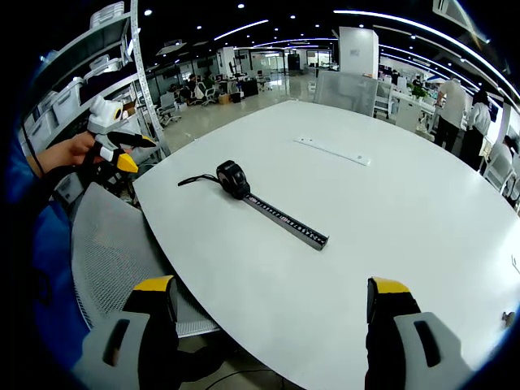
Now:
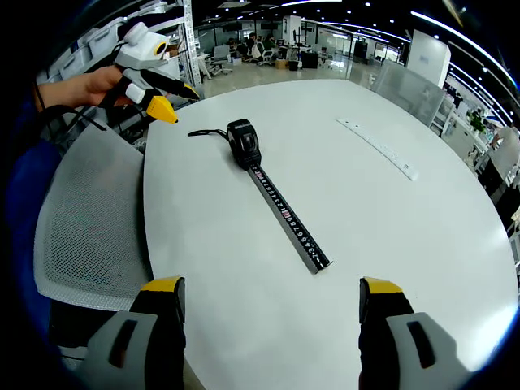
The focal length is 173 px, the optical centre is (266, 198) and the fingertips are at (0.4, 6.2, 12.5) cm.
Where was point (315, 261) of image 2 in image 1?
[317, 241]
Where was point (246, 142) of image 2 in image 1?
[238, 178]
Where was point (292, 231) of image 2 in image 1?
[293, 228]
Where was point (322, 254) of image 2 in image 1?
[319, 235]
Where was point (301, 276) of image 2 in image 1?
[308, 257]
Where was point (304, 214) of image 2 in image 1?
[296, 215]
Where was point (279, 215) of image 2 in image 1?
[279, 222]
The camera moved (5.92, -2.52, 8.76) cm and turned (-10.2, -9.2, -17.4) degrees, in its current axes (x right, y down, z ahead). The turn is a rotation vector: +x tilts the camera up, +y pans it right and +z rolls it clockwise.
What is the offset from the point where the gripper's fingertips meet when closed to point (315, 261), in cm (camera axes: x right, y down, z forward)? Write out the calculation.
Same point in image 1: (317, 241)
Lens distortion: small
With the camera's turn undone = (317, 241) rotated by (10.2, 9.2, 17.4) degrees = (335, 229)
Parallax in y = 229 - 261 = -32 px
Pixels from centre = 229 - 198 = 31 px
Depth = (focal length * move down - pixels from centre * move ahead) / parallax = (173 * (-2.52) - 31 * 8.76) / (-32) = (-435.96 - 271.56) / (-32) = -707.52 / (-32) = 22.1 cm
Right of the camera: about 6.8 cm
Down from the camera: about 8.7 cm
From the fingertips = (right, down, depth) - fingertips = (6.8, 8.7, 22.1) - (0.4, 6.2, 12.5) = (6.4, 2.5, 9.6) cm
Between the fingers? no
